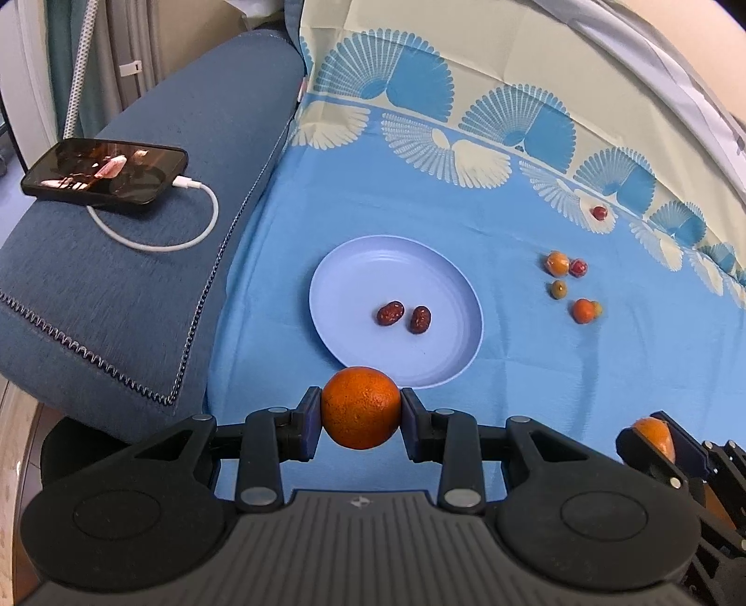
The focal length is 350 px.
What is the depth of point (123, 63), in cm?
45.8
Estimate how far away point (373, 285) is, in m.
0.41
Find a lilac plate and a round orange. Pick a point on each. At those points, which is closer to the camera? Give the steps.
Lilac plate: pixel (369, 272), depth ≈ 41.3 cm
Round orange: pixel (361, 402), depth ≈ 12.6 cm
Depths: 12.6 < 41.3
Closer to the camera: round orange
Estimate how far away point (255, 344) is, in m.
0.34
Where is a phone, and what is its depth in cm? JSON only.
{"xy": [99, 173], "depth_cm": 20.6}
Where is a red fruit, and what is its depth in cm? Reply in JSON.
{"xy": [578, 266], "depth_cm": 48.9}
